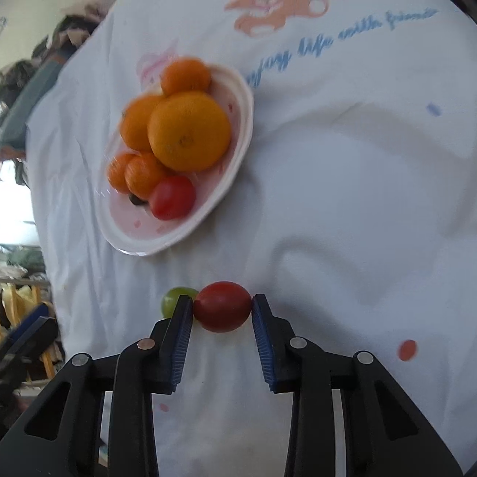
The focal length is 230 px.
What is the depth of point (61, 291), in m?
0.280
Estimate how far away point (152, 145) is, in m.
0.153
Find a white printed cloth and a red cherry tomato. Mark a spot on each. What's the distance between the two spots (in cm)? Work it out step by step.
White printed cloth: pixel (360, 206), depth ≈ 10.3 cm
Red cherry tomato: pixel (222, 306), depth ≈ 11.0 cm
Difference in the image plane ≈ 8.9 cm
Depth difference = 11.0 - 10.3 = 0.7 cm
Straight-line distance = sqrt(difference in the image plane^2 + depth difference^2) = sqrt(8.9^2 + 0.7^2) = 8.9 cm
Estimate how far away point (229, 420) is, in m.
0.132
